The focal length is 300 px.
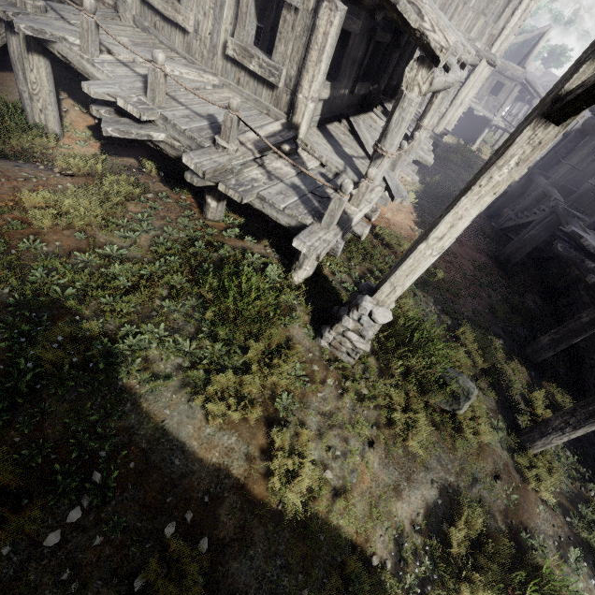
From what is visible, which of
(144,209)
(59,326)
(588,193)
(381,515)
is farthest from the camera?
(588,193)

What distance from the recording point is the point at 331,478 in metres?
4.09

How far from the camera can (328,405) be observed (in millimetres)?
4448

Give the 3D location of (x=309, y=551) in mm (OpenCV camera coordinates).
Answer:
(138, 3008, 3547)

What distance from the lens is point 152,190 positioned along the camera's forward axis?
6.12m

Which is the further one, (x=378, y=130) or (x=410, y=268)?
(x=378, y=130)

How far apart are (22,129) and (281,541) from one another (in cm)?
954

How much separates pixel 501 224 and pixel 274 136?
10.9 m

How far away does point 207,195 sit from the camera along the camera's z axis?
5.69 m

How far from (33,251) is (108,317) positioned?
1.53 meters

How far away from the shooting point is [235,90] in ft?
21.8

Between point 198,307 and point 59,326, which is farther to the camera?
point 198,307

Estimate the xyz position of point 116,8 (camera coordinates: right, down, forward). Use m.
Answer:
(-4.16, -6.63, 6.88)

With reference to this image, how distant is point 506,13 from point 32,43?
52.6 feet

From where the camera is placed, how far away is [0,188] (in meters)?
4.72

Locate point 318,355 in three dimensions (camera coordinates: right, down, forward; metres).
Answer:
(0.35, 0.95, 4.95)

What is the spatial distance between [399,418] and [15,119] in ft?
32.2

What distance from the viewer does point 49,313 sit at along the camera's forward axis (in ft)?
12.0

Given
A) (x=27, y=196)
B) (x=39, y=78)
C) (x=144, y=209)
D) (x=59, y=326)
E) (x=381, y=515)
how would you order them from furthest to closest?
1. (x=39, y=78)
2. (x=144, y=209)
3. (x=27, y=196)
4. (x=381, y=515)
5. (x=59, y=326)

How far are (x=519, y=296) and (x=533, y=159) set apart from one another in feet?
28.3

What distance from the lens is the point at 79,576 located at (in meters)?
2.67

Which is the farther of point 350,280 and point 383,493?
point 350,280

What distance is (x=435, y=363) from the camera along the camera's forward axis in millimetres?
5574
